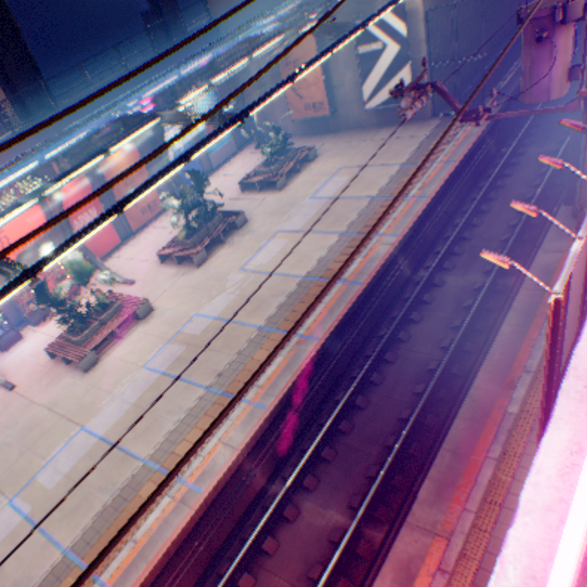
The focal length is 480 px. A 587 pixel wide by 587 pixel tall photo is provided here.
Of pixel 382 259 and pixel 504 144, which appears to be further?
pixel 504 144

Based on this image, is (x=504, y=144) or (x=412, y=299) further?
(x=504, y=144)

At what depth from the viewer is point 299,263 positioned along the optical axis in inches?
758

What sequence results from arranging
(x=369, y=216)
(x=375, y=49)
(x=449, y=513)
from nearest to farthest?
1. (x=449, y=513)
2. (x=369, y=216)
3. (x=375, y=49)

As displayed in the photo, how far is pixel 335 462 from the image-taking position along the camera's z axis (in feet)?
41.7

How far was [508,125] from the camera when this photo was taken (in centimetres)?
2690

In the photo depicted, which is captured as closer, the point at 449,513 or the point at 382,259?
the point at 449,513

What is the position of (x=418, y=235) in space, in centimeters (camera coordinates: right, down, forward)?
(471, -212, 1987)

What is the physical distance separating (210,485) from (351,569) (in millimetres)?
3877

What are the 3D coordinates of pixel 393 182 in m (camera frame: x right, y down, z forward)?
(4.25, -4.80, 22.84)

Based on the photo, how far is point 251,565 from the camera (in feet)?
35.4

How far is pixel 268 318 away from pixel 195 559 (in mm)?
8336

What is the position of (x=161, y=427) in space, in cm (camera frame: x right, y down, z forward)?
(-401, 405, 1362)

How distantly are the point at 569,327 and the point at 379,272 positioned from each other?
33.7ft

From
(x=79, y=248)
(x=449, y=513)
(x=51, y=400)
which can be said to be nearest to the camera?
(x=449, y=513)

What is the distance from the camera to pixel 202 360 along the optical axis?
15.8m

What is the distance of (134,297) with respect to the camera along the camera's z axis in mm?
19533

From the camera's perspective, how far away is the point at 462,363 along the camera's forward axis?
14.6 metres

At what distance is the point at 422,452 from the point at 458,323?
4985 mm

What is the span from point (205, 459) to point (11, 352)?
42.4 feet

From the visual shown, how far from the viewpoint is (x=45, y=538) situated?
1120 centimetres

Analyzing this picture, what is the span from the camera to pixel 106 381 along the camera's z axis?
638 inches

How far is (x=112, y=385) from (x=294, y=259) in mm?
8683
